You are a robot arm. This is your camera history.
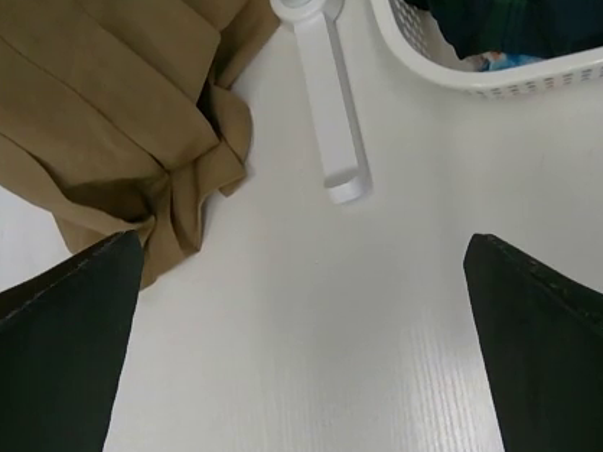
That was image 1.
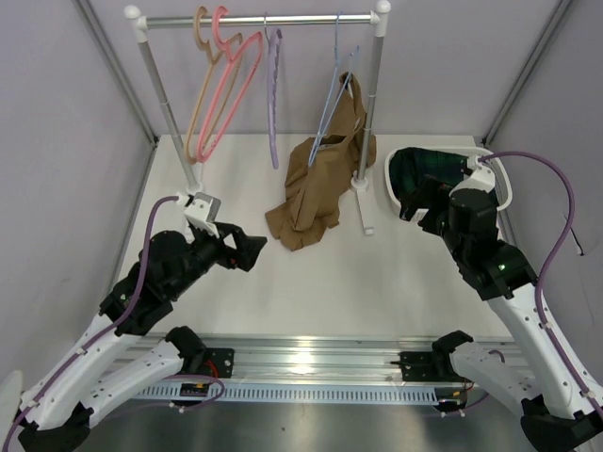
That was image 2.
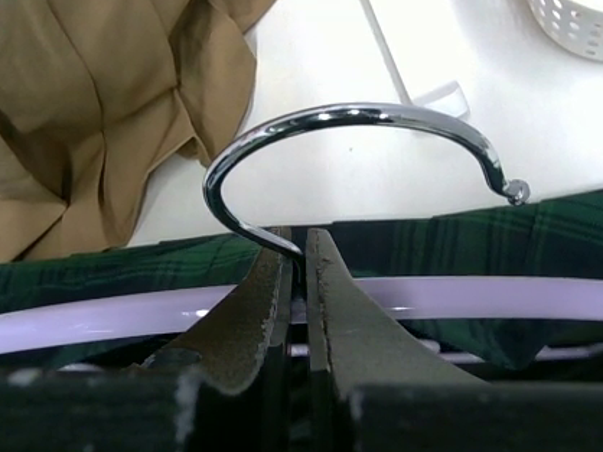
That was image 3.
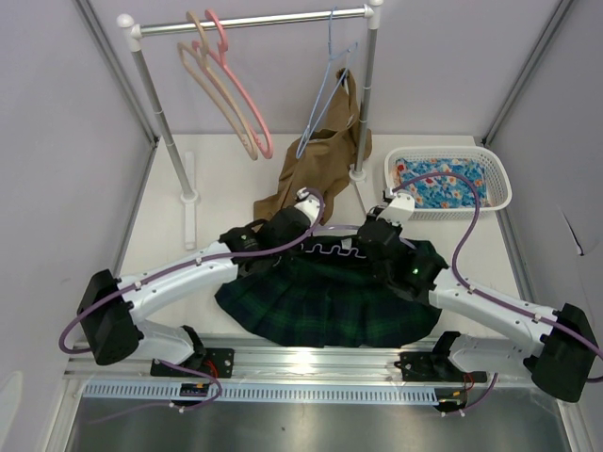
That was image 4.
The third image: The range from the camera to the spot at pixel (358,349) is 3.0 inches.
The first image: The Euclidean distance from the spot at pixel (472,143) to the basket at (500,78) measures 2.6 inches.
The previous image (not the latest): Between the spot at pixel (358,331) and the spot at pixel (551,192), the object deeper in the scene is the spot at pixel (551,192).
